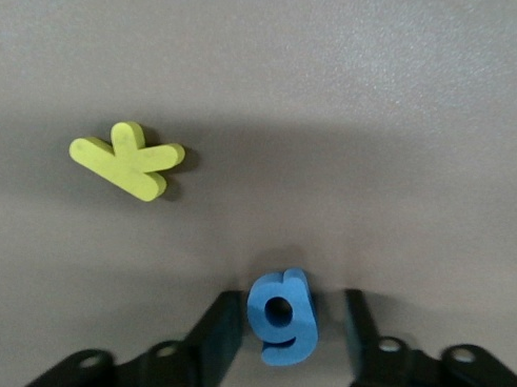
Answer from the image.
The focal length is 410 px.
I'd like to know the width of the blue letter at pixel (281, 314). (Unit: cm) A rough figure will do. 2
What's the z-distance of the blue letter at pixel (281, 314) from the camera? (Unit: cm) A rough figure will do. 15
